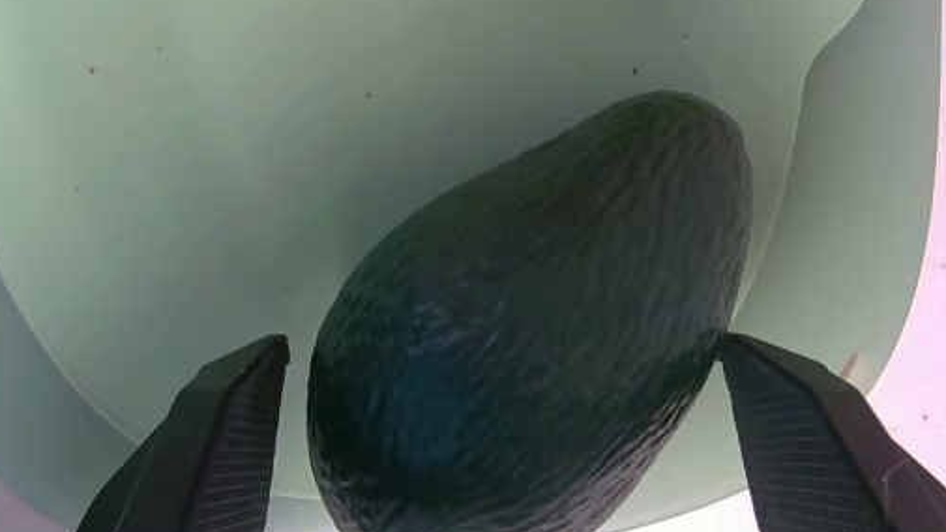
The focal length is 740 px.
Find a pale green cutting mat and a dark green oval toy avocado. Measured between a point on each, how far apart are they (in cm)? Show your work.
Pale green cutting mat: at (321, 73), depth ≈ 13.6 cm
Dark green oval toy avocado: at (529, 336), depth ≈ 10.1 cm
Difference across the image ≈ 5.9 cm
Depth difference = 13.6 − 10.1 = 3.5 cm
Straight-line distance = √(difference across the image² + depth difference²) = √(5.9² + 3.5²) = 6.9 cm
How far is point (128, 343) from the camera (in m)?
0.15
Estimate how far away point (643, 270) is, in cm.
10.7
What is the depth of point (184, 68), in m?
0.14
